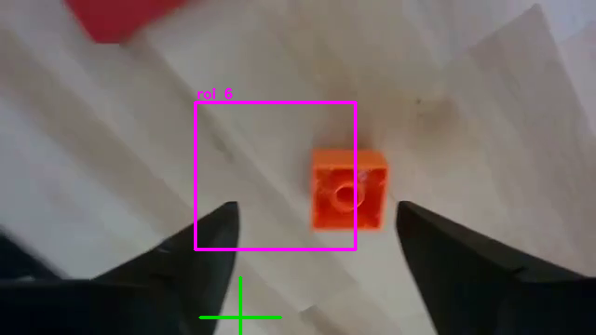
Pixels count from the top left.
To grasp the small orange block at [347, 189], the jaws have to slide right.
